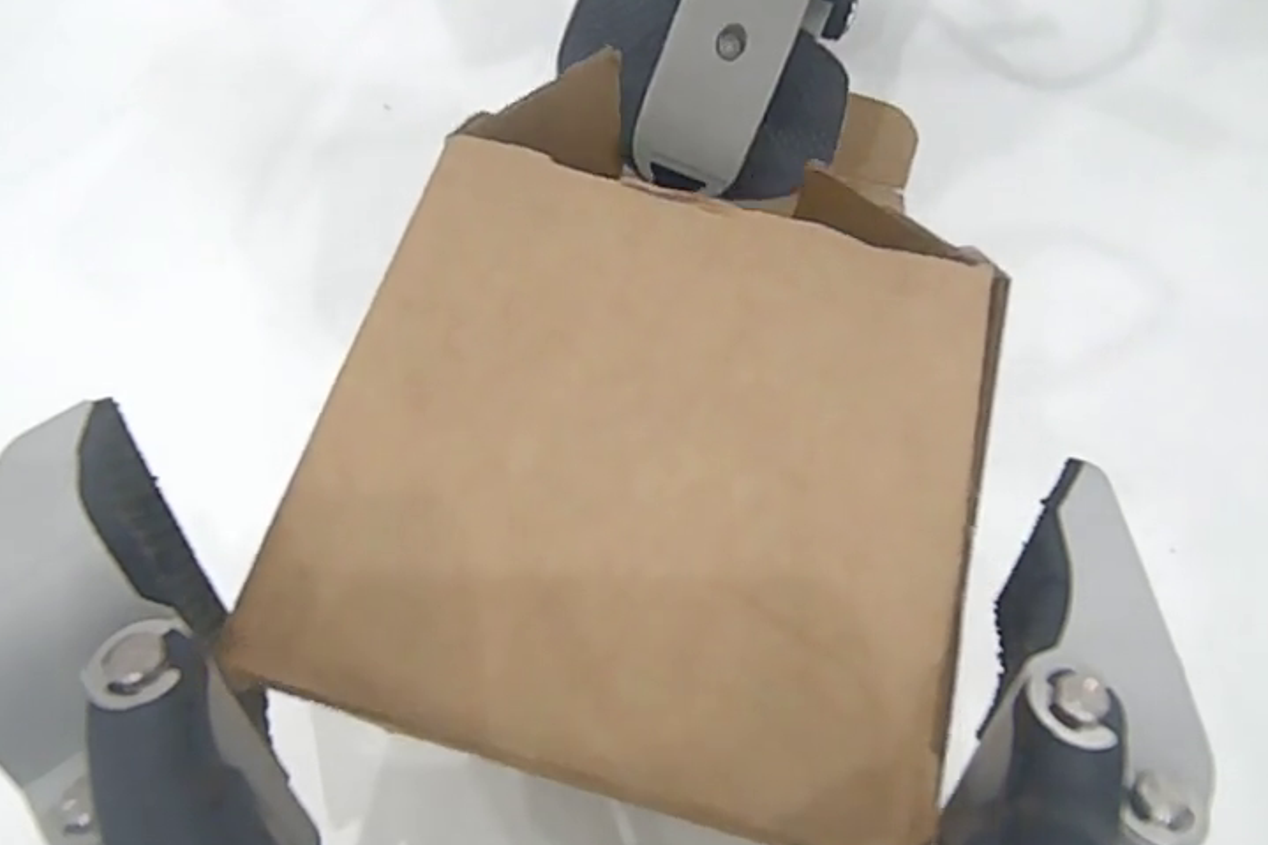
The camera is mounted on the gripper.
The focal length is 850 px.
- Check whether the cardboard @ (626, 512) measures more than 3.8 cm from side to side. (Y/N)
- Y.
